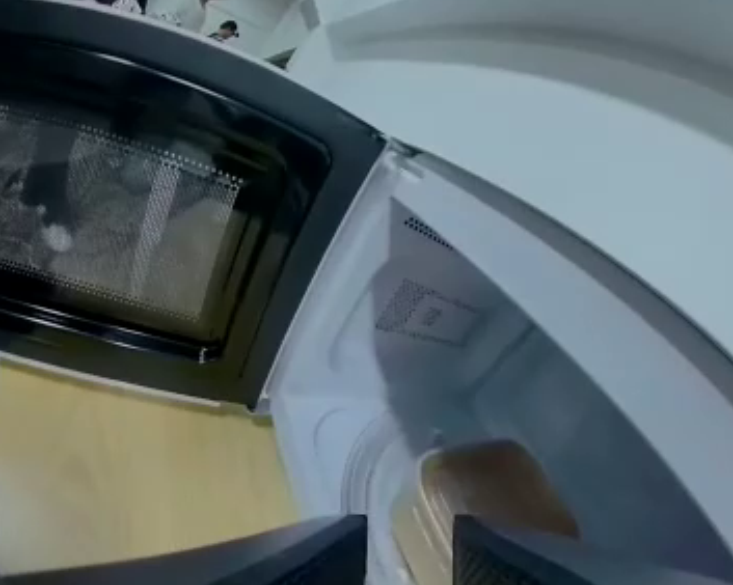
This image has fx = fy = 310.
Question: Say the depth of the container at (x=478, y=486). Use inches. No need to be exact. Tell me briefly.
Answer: 7 in.

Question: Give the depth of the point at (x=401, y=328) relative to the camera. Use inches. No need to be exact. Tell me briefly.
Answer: Somewhere near 12 in.

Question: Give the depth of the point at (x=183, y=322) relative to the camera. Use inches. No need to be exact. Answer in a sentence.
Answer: It's about 9 in away.

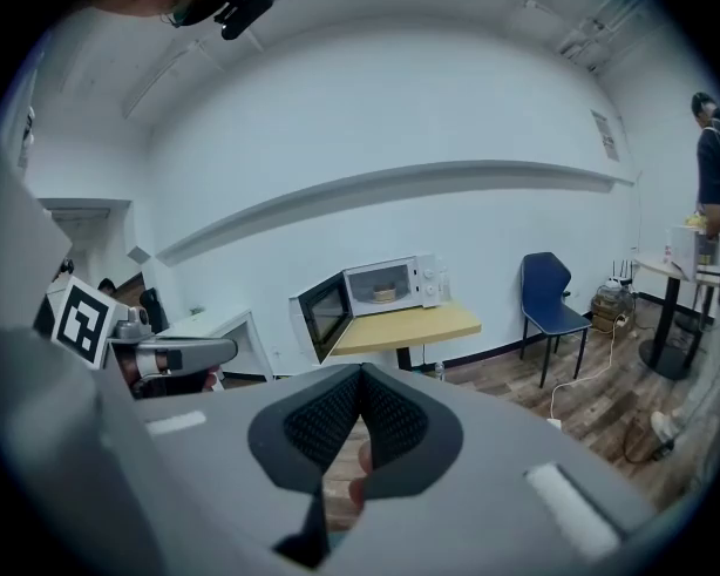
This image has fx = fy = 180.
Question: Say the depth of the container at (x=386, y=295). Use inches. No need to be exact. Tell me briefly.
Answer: 35 in.

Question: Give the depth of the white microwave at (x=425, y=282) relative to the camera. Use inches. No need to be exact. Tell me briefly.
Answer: Somewhere near 30 in.

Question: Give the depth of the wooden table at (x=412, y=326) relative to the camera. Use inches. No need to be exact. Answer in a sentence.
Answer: It's about 28 in away.

